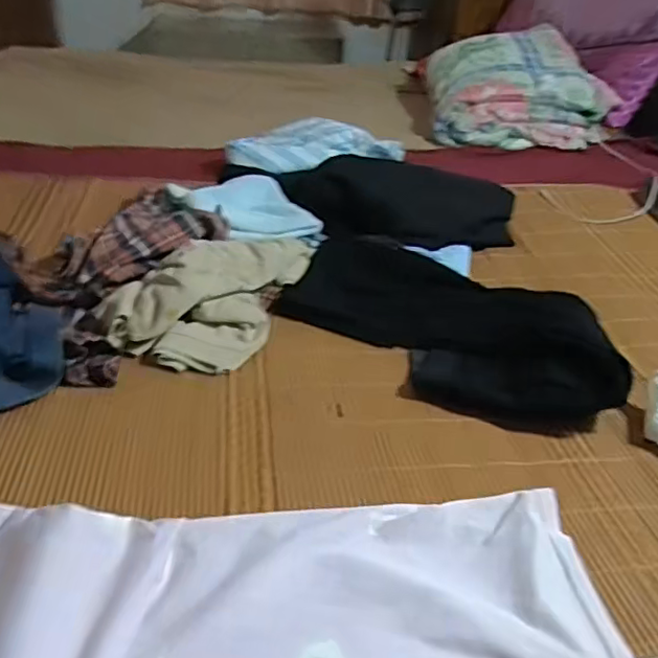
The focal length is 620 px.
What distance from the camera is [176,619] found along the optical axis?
1.505 feet

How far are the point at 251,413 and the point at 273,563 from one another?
205mm

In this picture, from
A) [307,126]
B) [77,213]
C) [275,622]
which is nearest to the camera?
[275,622]

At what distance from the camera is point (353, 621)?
47.0 centimetres

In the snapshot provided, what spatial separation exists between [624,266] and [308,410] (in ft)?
2.187

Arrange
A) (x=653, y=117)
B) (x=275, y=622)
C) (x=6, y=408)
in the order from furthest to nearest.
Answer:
(x=653, y=117) > (x=6, y=408) > (x=275, y=622)

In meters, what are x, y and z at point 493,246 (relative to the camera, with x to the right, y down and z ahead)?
(0.291, -0.146, 1.087)

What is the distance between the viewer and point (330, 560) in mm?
512

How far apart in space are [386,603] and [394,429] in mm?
223

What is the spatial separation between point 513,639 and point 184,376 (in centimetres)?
43.9

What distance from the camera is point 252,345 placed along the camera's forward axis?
779mm

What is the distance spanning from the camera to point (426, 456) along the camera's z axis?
0.655 meters

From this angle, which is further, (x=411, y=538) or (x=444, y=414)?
(x=444, y=414)

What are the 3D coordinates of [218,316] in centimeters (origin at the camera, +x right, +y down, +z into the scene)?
(-14.2, -1.6, 79.1)

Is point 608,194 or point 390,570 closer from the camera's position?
point 390,570

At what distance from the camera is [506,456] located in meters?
0.666

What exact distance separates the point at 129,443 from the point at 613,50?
168.4cm

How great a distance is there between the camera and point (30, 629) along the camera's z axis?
432 mm

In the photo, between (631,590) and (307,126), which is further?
(307,126)

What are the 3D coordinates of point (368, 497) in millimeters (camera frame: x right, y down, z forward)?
(39, 163, 598)

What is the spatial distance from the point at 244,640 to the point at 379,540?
0.474 ft

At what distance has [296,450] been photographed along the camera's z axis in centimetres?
64.3

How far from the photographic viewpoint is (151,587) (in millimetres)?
483
